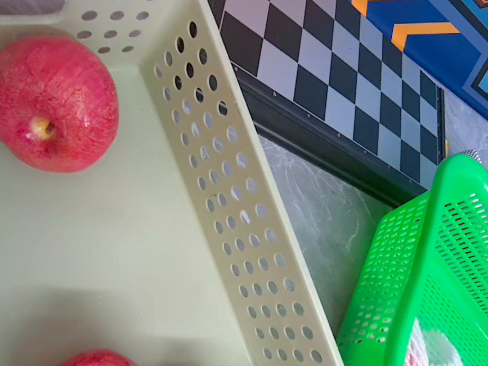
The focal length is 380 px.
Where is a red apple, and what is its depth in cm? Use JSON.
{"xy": [48, 98], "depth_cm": 17.3}
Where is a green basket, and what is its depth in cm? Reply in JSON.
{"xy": [453, 269], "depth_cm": 44.7}
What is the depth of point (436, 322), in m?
0.430
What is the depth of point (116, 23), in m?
0.211
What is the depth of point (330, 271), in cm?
34.6
